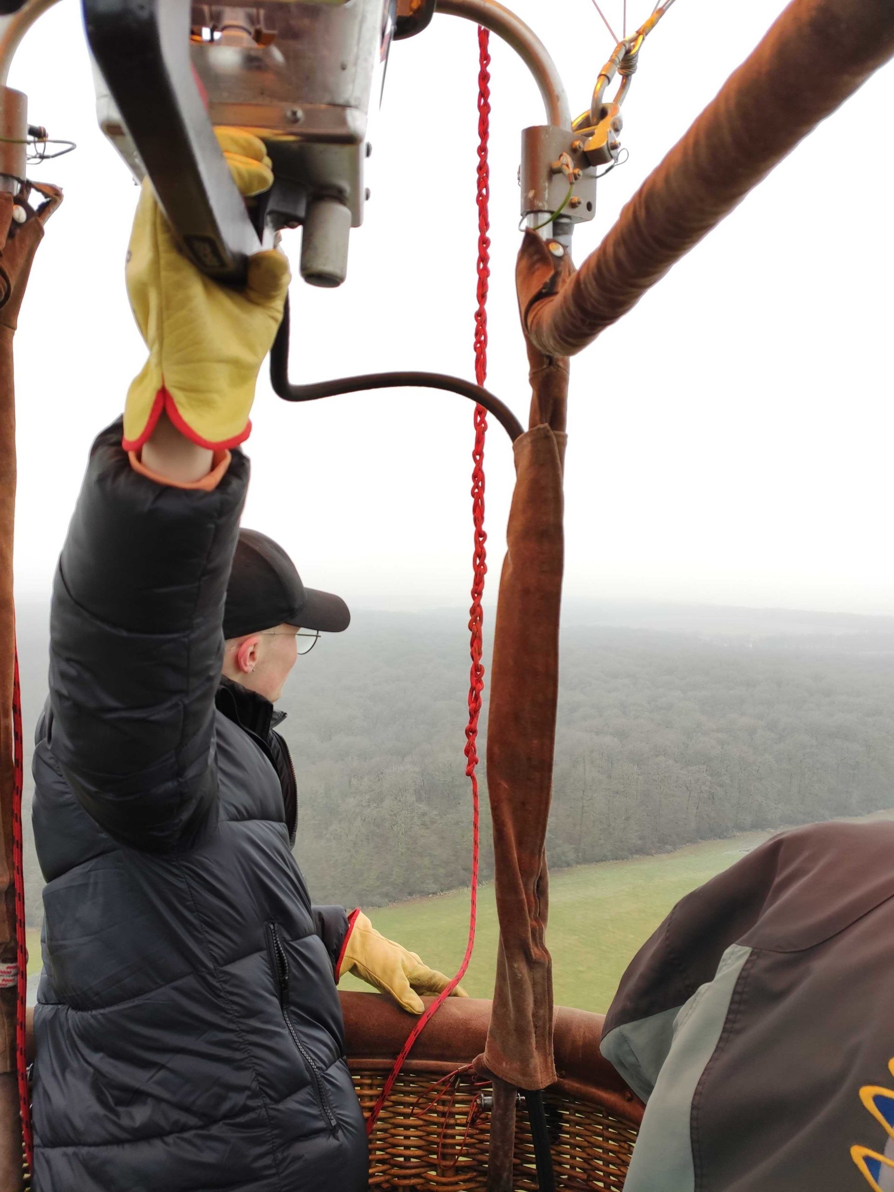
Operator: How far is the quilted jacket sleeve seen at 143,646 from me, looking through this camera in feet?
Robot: 3.6 ft
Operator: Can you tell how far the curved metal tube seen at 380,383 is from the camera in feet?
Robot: 4.6 ft
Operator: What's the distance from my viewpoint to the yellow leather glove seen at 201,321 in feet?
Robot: 3.0 ft
